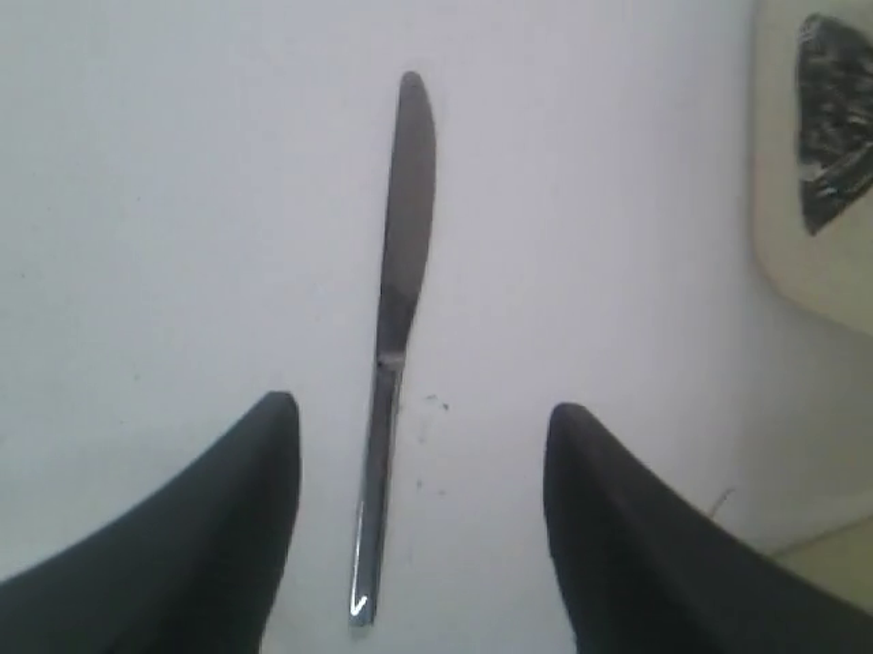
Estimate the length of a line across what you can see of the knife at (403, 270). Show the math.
True span ≈ 20.1 cm
Edges: (370, 623), (422, 79)
Span in pixels = √((422 - 370)² + (623 - 79)²) = 546 px
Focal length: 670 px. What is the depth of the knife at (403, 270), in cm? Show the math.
Depth = focal length × true span / span in pixels = 670 × 20.1 / 546 = 24.7 cm
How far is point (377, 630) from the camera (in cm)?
25.8
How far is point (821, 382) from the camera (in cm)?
30.9
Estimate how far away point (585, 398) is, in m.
0.273
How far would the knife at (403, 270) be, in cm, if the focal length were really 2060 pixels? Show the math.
Depth = focal length × true span / span in pixels = 2060 × 20.1 / 546 = 75.8 cm
